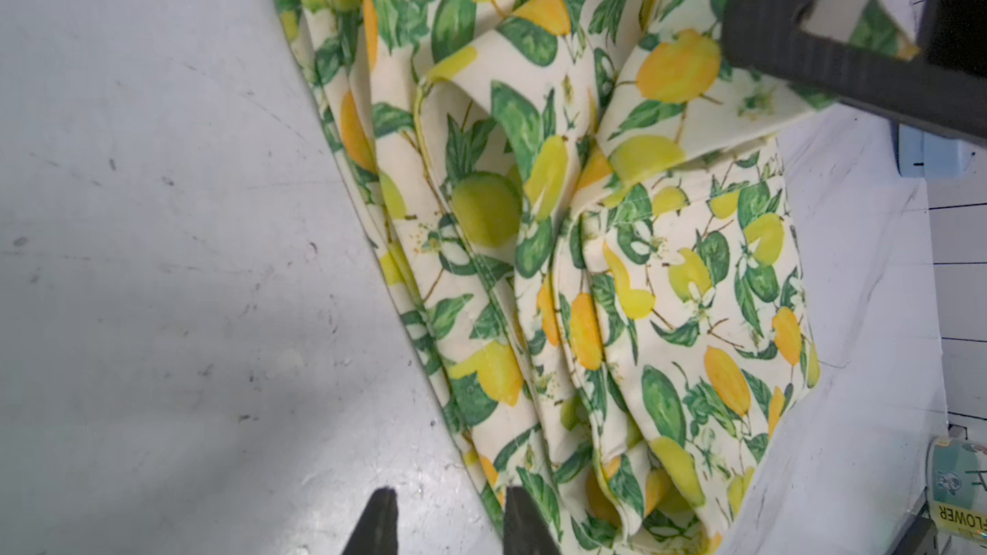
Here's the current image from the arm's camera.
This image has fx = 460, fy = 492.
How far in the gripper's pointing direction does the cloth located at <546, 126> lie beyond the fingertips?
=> 61 millimeters
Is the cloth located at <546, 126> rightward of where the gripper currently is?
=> Yes
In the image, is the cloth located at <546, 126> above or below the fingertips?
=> Above
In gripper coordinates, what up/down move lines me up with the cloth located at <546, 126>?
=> 59 millimeters up
